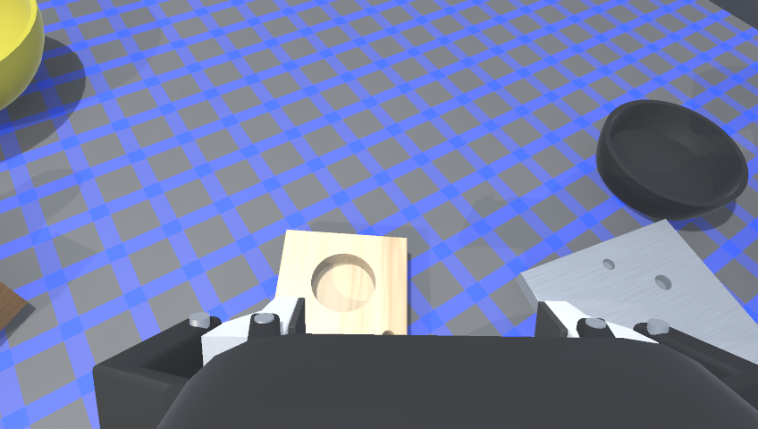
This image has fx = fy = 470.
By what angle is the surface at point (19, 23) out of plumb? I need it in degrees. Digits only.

33

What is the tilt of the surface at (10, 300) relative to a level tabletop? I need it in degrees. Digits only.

90

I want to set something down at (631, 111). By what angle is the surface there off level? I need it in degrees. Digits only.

83

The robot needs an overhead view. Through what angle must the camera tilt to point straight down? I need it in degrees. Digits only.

34

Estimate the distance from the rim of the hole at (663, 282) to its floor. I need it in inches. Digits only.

0.2

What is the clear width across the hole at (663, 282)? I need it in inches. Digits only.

0.3

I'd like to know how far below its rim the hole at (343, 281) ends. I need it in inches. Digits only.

0.4

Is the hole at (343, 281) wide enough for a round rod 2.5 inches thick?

no

